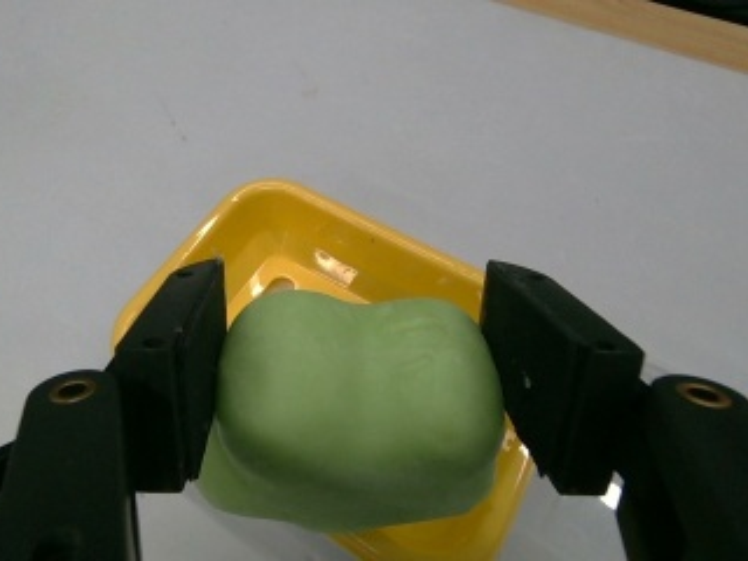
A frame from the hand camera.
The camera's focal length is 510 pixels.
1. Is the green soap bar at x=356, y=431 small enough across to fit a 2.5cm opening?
No
